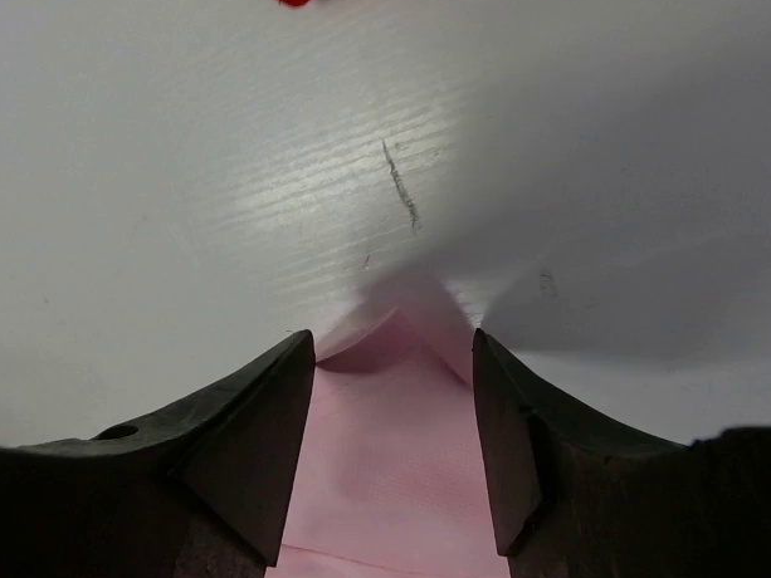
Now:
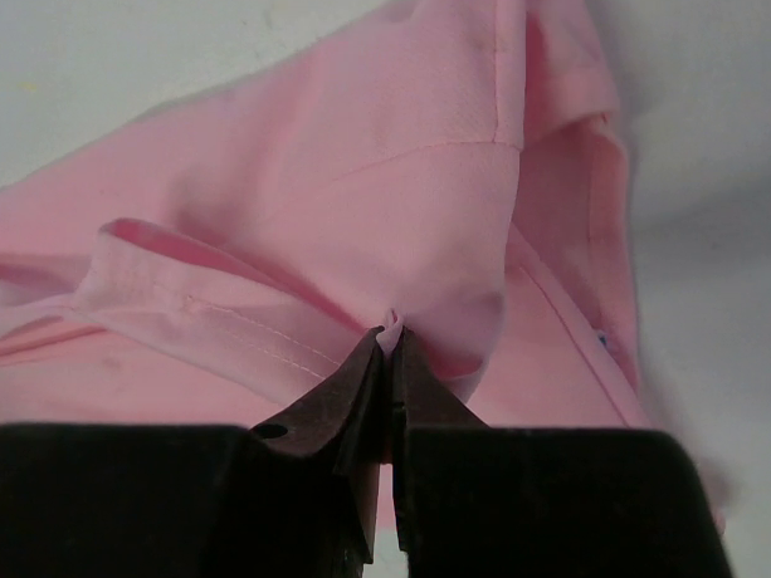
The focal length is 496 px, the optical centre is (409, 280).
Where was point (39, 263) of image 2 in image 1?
out of view
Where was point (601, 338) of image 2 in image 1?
out of view
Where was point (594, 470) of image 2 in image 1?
on the gripper
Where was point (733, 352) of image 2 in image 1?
out of view
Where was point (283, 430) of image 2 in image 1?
on the gripper
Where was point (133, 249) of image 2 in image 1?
out of view
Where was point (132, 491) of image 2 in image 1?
on the gripper
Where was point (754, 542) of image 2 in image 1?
out of view
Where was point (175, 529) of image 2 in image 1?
on the gripper
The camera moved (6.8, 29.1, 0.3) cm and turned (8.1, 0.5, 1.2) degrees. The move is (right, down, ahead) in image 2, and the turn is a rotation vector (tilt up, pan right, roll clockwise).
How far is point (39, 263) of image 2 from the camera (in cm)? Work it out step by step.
Match in image 1: out of view, so can't triangulate
Estimated depth ~ 26.7 cm
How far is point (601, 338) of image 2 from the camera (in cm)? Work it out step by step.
Match in image 1: out of view, so can't triangulate
Estimated depth ~ 19.0 cm
